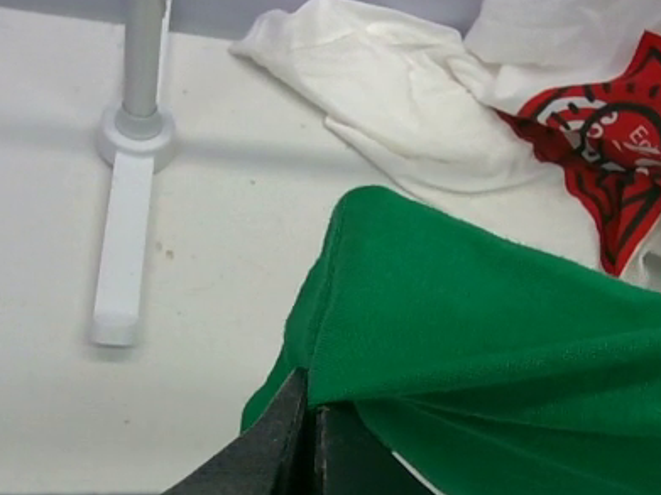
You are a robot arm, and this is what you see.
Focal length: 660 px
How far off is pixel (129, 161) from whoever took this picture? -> 51.4 cm
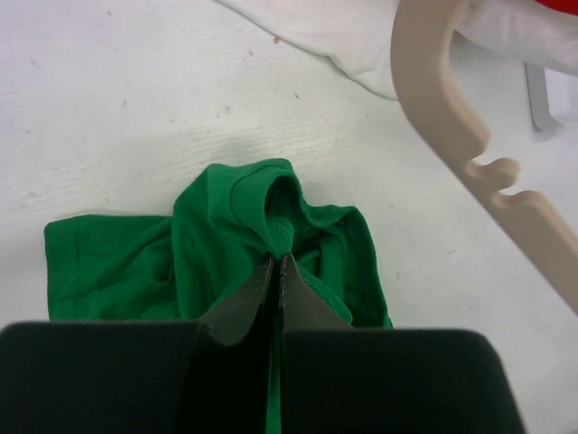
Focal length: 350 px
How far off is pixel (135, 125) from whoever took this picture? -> 26.2 cm
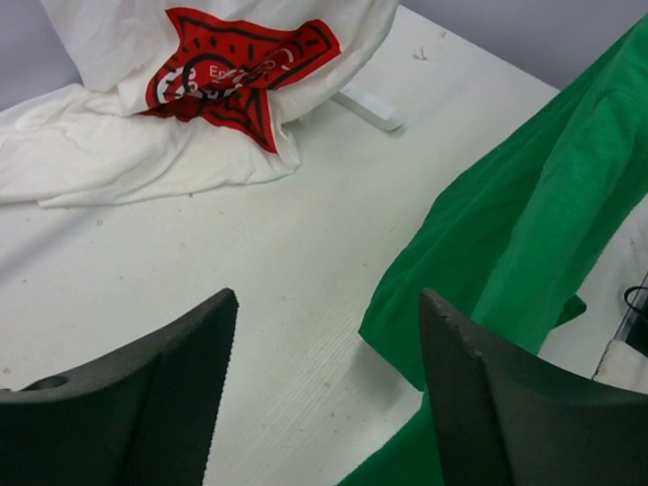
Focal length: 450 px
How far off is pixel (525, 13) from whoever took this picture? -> 70.1 cm
